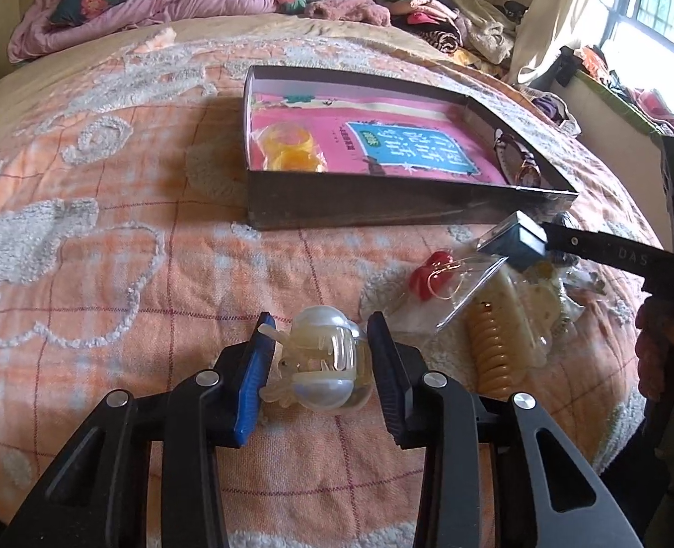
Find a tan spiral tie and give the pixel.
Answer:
(489, 354)

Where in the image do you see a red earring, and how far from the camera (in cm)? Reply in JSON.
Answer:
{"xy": [432, 274], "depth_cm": 15.6}

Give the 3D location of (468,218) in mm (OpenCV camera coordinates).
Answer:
(98, -39, 210)

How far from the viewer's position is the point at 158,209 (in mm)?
165

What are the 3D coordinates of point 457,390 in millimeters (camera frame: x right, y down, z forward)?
(33, 32, 75)

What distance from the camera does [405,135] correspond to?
281mm

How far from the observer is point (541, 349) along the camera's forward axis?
13.8cm

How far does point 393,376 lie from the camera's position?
8.4 cm

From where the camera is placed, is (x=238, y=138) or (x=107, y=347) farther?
(x=238, y=138)

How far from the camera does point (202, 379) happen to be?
2.99 inches

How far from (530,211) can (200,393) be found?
26.7cm

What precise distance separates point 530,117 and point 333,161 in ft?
1.772

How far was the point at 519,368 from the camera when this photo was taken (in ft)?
0.444

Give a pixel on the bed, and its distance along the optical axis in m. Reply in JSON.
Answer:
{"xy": [97, 230], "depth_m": 0.145}

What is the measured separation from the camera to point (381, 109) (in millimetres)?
323

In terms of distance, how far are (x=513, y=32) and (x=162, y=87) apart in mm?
1950

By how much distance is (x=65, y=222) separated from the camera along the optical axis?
0.476ft

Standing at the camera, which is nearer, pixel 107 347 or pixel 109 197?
pixel 107 347

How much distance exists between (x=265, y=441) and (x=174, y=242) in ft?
0.367

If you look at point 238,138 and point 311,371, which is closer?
point 311,371
